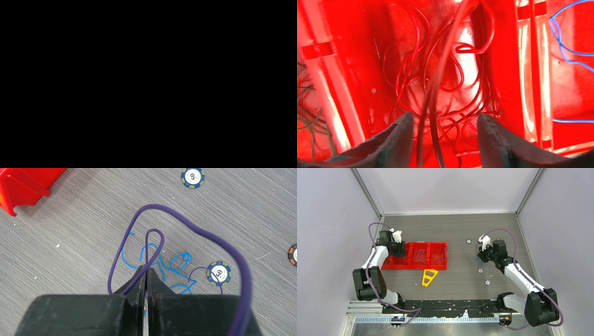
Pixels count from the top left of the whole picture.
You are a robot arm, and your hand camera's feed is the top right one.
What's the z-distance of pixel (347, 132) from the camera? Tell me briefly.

Close to 13 cm.

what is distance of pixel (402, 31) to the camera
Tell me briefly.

19 cm or so.

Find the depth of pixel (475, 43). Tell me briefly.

20 cm, roughly.

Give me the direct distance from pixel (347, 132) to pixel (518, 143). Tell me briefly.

The distance is about 10 cm.

